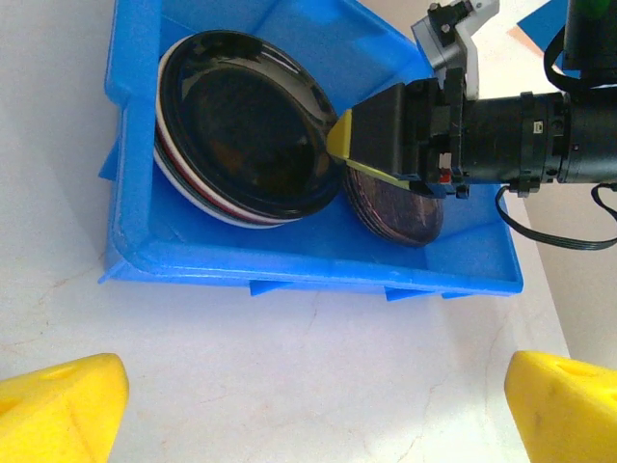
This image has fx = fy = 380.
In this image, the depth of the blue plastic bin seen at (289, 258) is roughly 189 mm.
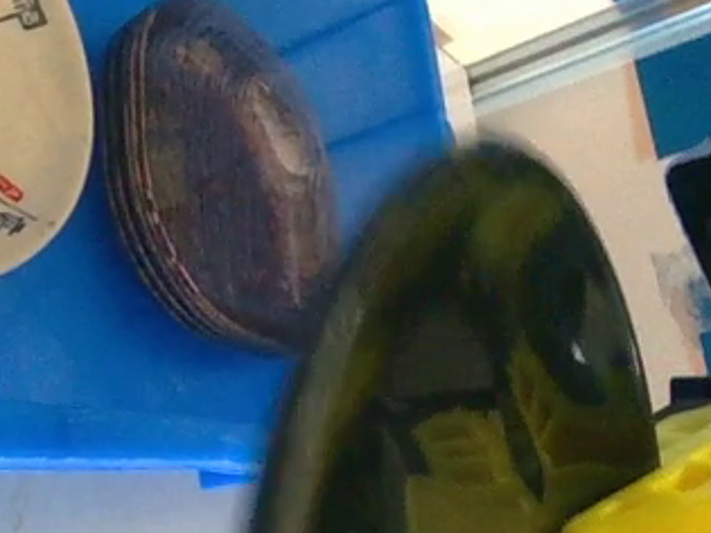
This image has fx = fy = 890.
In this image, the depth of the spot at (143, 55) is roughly 331 mm.
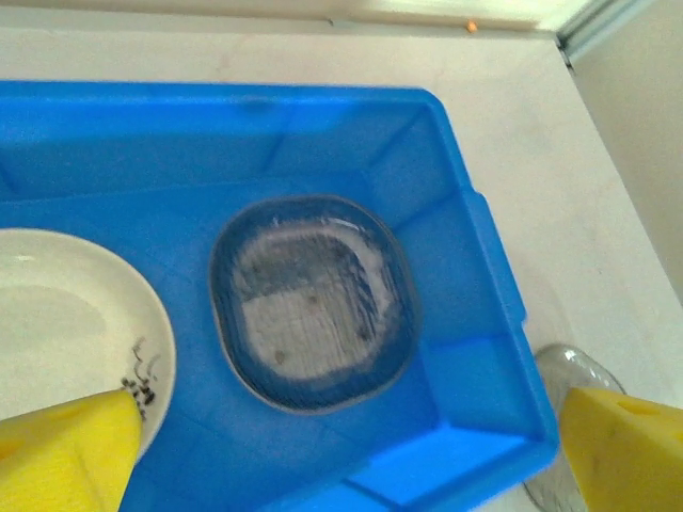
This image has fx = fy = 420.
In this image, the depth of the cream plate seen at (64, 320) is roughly 233 mm.
